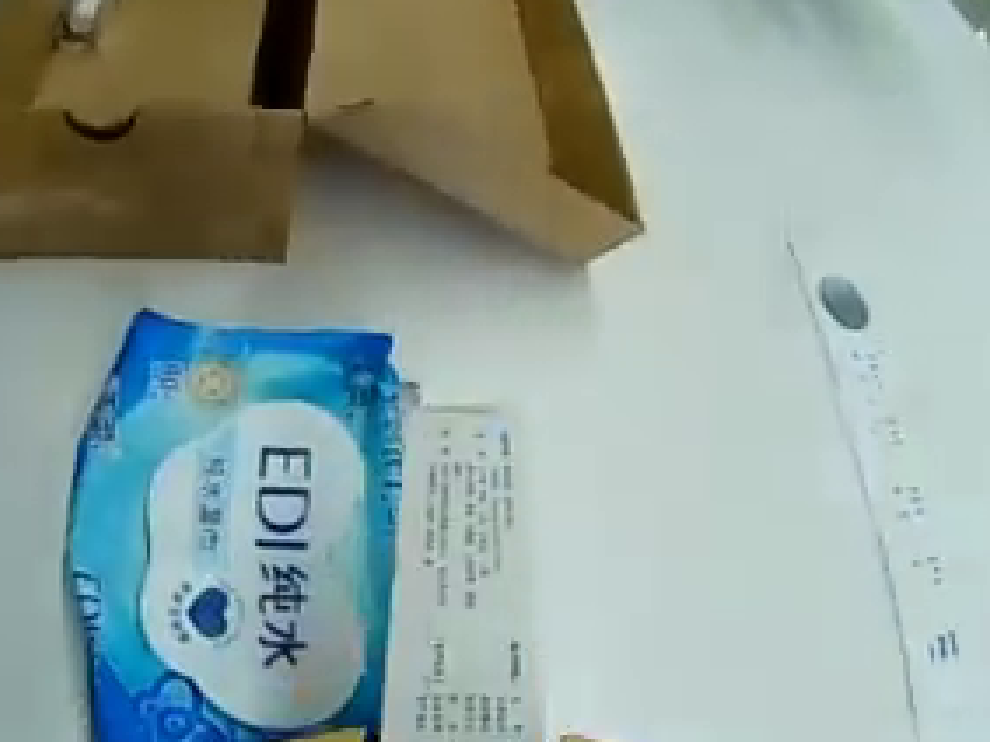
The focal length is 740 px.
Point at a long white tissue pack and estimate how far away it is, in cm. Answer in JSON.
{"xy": [456, 670], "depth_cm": 12.0}
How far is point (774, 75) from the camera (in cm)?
52.4
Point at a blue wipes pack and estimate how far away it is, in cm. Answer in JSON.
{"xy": [232, 561], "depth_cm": 22.8}
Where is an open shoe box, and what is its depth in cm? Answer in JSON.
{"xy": [257, 19], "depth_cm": 39.4}
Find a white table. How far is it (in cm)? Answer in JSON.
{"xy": [711, 404], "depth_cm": 35.0}
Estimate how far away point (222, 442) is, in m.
0.245
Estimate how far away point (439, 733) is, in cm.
11.1
